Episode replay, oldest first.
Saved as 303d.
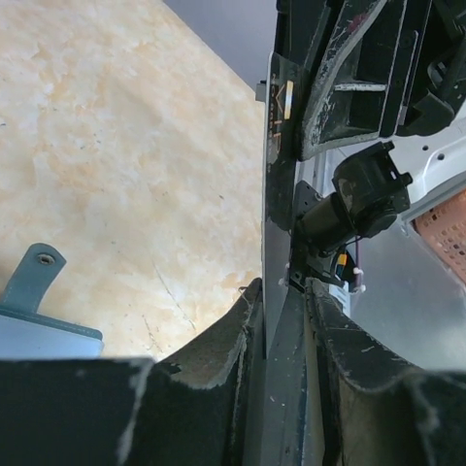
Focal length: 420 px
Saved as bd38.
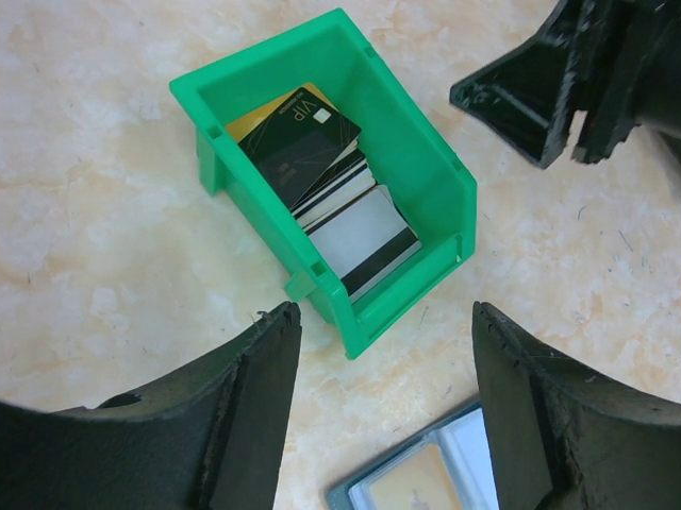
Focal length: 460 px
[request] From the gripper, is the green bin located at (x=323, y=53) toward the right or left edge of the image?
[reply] left
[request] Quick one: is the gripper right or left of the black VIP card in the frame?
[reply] right
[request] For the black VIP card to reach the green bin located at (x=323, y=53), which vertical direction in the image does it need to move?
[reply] up
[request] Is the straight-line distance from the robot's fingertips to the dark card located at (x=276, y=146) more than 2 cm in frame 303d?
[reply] yes
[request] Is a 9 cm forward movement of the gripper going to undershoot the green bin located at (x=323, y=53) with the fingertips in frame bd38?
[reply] yes
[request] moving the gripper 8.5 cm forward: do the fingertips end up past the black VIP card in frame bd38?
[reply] no
